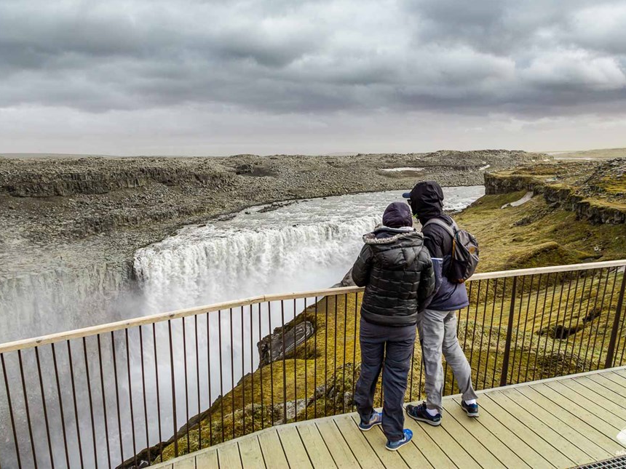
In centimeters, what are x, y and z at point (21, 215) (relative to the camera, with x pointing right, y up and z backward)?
(-2266, 147, -3305)

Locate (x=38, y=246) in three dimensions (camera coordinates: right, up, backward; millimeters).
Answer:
(-17429, -786, -26972)

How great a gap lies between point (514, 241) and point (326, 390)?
20472 mm

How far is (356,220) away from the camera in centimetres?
3395

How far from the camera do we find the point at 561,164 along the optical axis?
56832 millimetres

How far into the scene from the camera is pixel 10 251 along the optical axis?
25750mm

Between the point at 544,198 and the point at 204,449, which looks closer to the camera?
the point at 204,449

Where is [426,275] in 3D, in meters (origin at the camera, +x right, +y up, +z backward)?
(1.16, -0.42, -4.33)

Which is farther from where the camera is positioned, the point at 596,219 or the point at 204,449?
the point at 596,219

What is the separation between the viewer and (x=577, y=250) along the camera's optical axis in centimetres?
1787

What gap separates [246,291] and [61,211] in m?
18.7

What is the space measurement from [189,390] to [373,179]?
56.1 metres

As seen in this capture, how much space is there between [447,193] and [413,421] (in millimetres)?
60150

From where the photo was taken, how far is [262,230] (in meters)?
30.2

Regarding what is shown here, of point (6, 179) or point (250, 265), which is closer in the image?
point (250, 265)

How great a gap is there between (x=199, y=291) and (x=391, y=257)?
76.3ft

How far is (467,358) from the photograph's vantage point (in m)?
8.25

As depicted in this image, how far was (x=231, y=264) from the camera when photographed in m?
27.5

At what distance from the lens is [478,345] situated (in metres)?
9.20

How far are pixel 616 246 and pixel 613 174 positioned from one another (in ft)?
43.0

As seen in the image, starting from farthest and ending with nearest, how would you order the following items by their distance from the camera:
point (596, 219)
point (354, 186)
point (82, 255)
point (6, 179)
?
1. point (354, 186)
2. point (6, 179)
3. point (82, 255)
4. point (596, 219)

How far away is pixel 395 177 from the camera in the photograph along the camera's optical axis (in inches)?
3031

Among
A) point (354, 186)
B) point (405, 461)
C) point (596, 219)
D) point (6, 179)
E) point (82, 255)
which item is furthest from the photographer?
point (354, 186)
